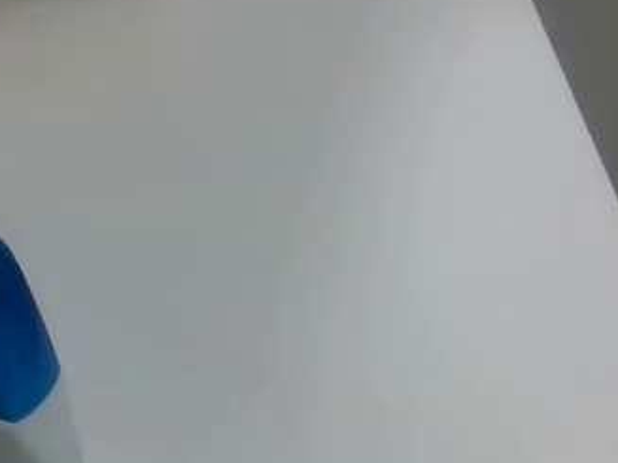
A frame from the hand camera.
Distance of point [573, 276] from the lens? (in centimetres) Maybe 46 centimetres.
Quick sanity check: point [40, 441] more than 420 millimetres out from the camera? No
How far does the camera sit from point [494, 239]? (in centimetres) About 48 centimetres.
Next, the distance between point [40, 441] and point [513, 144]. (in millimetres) 297 millimetres or so.
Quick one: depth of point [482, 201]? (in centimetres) I'd say 49 centimetres.
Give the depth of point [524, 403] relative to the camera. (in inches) It's about 17 inches away.
